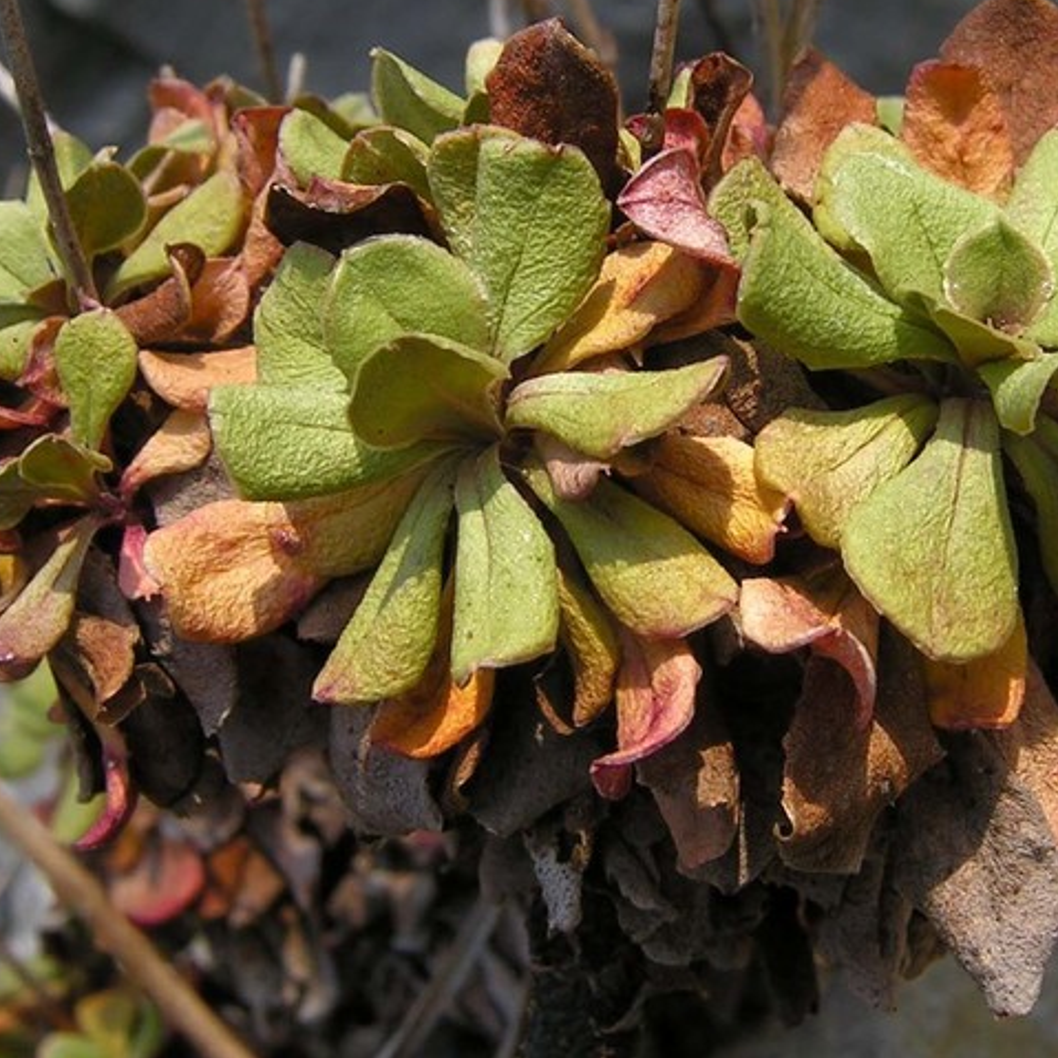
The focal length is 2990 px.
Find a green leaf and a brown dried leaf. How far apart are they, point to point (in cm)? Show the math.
Green leaf: pixel (942, 542), depth ≈ 15.8 cm
Brown dried leaf: pixel (851, 758), depth ≈ 16.2 cm
Difference in the image plane ≈ 1.3 cm
Depth difference = 16.2 − 15.8 = 0.4 cm
Distance = √(difference in the image plane² + depth difference²) = √(1.3² + 0.4²) = 1.4 cm
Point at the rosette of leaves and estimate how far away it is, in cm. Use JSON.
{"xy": [1030, 407], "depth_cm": 15.6}
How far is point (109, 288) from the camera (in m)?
0.181
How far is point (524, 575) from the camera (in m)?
0.159
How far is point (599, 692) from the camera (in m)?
0.162
